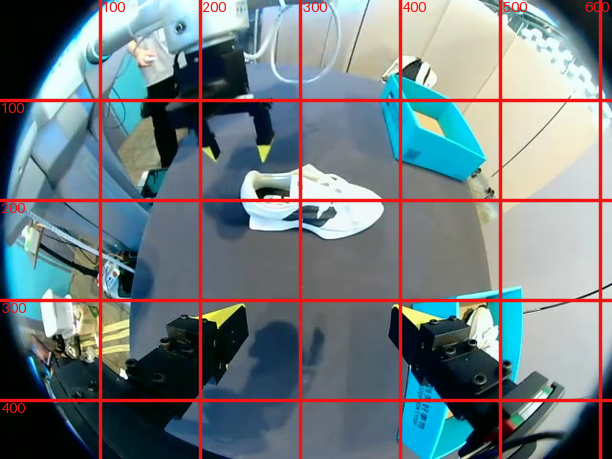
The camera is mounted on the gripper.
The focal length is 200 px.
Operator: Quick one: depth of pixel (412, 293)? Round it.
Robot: Close to 41cm.
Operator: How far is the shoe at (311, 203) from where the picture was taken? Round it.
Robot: The camera is 34cm from the shoe at (311, 203).
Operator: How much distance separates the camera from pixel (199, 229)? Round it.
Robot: Its depth is about 38cm.
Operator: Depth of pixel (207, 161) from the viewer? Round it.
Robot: Looks like 45cm.
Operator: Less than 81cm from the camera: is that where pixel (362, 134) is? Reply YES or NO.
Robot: YES
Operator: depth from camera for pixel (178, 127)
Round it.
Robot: 15cm or so.
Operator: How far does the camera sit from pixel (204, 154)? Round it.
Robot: It's about 45cm away.
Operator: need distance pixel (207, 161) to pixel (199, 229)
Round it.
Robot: I'd say 20cm.
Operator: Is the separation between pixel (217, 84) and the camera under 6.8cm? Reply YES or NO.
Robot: NO
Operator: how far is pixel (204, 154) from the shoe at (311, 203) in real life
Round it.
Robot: Close to 36cm.
